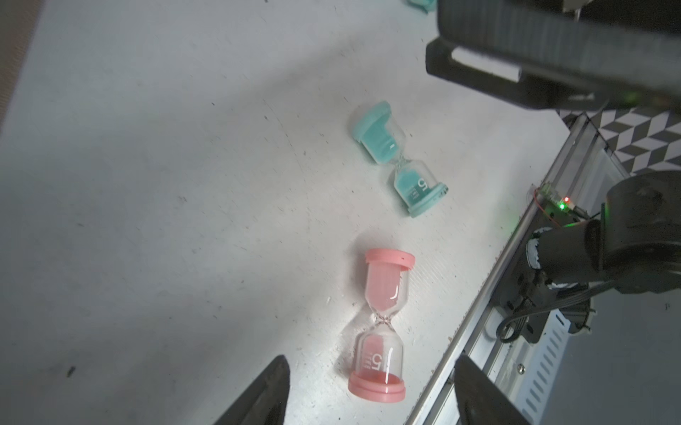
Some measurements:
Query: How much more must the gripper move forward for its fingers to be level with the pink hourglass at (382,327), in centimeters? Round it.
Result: 8 cm
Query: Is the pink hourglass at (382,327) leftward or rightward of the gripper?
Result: right
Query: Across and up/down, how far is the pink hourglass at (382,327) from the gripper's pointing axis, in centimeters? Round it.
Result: 2 cm to the right, 7 cm down
